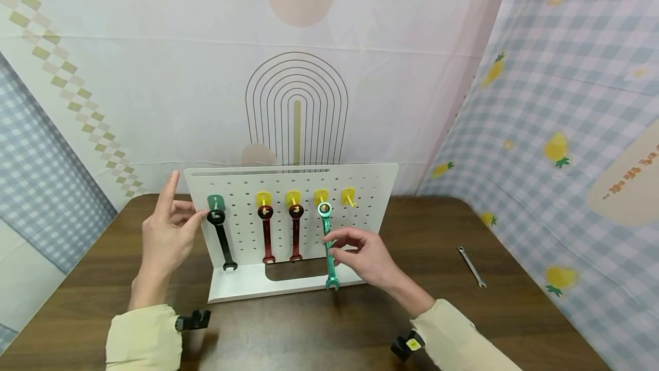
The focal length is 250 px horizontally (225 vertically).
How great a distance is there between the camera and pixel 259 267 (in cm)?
53.2

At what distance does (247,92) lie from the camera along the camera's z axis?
1.783ft

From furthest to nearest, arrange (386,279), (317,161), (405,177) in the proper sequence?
(405,177) > (317,161) > (386,279)

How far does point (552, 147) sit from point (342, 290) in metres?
0.579

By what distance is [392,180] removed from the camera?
470mm

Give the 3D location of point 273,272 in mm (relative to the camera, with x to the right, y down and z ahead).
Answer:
(-116, 206, 529)

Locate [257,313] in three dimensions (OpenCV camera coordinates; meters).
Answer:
(-0.132, 0.264, 0.460)

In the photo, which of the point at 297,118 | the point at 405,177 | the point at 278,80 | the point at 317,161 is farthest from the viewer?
the point at 405,177

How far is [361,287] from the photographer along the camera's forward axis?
20.81 inches

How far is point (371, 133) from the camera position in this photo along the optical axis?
0.666 m

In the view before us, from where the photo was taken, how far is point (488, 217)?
725 mm

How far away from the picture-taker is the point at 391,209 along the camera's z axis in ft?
2.381

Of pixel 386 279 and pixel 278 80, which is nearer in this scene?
pixel 386 279

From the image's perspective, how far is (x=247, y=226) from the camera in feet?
1.550

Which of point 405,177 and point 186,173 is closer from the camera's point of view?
point 186,173

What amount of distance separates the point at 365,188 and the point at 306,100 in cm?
28.0

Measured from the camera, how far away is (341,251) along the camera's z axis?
0.400 meters

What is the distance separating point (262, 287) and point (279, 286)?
0.113 ft

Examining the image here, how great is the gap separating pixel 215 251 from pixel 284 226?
0.462 ft

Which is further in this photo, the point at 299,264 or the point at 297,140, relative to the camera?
the point at 297,140

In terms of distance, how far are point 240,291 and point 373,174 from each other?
35.7 cm

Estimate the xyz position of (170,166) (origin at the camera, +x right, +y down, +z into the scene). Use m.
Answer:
(-0.413, -0.055, 0.645)

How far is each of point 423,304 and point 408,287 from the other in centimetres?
3.2
